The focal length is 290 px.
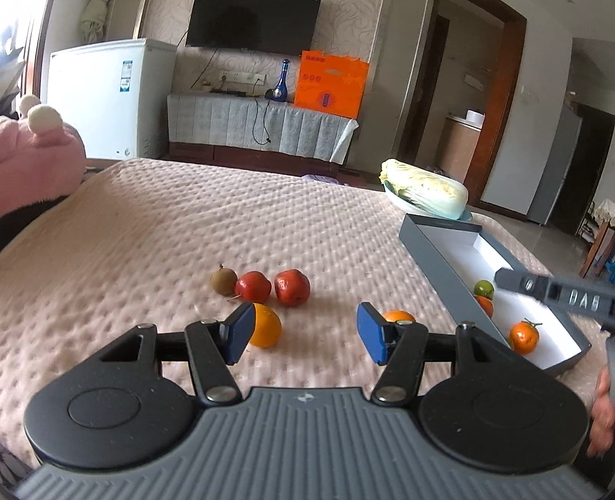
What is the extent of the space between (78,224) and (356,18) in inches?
88.24

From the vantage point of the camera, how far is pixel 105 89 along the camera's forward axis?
1.229m

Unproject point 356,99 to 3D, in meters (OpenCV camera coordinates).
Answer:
(0.308, -0.872, 1.609)

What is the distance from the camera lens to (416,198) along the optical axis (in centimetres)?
55.5

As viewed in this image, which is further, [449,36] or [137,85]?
[449,36]

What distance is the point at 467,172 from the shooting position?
8.493 feet

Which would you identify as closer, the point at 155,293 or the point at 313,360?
the point at 313,360

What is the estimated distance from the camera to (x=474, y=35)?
251.6 centimetres

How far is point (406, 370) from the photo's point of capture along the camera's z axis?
0.070 metres

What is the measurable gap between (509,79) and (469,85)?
1229 millimetres

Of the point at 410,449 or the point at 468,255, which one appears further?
the point at 468,255

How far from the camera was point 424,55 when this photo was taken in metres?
1.785

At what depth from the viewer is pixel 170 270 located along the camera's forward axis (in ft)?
0.898

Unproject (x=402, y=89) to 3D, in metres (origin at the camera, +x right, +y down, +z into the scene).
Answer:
(0.748, -1.178, 1.930)

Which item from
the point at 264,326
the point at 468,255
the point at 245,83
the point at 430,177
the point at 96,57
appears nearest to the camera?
the point at 264,326

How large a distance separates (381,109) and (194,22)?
5.227 feet

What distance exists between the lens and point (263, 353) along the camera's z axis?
0.709ft

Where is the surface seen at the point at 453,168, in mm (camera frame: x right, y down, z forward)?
(1768, -870, 3046)

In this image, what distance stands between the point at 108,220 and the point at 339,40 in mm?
2111

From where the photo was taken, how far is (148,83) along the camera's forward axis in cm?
136.4

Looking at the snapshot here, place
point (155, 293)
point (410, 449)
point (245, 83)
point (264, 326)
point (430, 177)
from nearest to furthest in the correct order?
point (410, 449), point (264, 326), point (155, 293), point (430, 177), point (245, 83)

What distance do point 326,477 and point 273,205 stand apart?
43.1 cm

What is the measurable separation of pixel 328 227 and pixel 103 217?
0.328 metres
